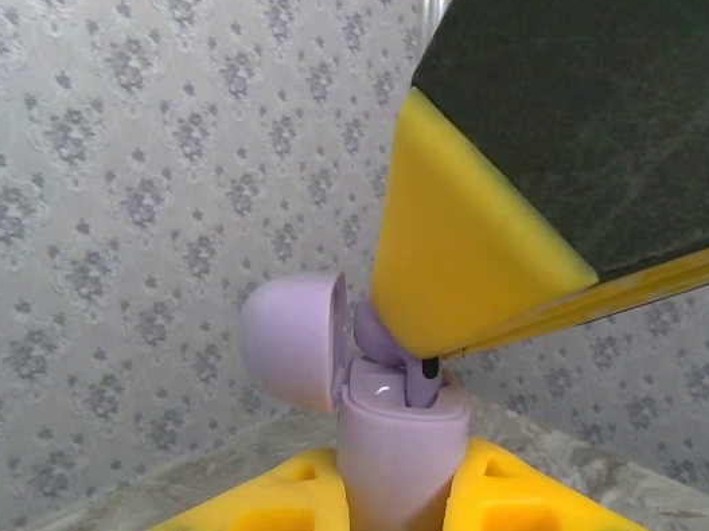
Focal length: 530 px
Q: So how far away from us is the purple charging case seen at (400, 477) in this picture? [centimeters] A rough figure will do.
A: 7 cm
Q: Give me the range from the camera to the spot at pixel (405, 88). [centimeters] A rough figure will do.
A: 78 cm
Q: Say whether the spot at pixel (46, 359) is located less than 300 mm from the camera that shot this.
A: no
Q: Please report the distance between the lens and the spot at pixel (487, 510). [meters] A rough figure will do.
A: 0.07 m
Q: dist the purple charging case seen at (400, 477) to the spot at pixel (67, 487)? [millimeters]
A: 591 mm
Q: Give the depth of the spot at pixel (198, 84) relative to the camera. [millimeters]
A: 567 mm
